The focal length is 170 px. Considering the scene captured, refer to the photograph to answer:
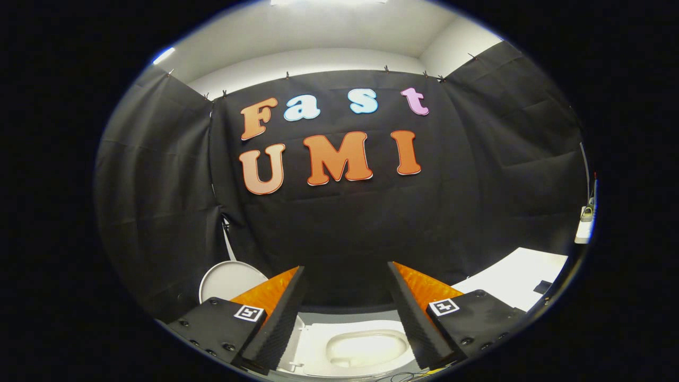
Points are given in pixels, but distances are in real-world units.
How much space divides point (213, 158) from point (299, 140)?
0.72 meters

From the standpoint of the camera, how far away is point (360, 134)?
3.356ft

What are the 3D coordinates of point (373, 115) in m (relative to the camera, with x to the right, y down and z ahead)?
(0.195, -0.632, 1.036)

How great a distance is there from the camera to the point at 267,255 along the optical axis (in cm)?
114.1

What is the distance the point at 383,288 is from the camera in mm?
1093

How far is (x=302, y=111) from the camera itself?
1.04 meters

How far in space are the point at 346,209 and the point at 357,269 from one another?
1.567 feet

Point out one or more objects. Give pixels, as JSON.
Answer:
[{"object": "white toilet", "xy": [318, 349]}, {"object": "round white lid", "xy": [228, 281]}]

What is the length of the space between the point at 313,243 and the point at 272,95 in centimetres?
130.7

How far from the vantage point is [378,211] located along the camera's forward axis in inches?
40.54

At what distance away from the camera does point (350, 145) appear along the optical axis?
1.02 metres

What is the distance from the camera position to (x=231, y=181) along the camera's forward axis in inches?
42.34

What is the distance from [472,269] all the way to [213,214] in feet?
6.57

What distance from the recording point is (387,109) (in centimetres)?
104.2

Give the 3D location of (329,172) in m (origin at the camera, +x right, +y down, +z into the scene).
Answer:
(-0.092, -0.177, 1.026)
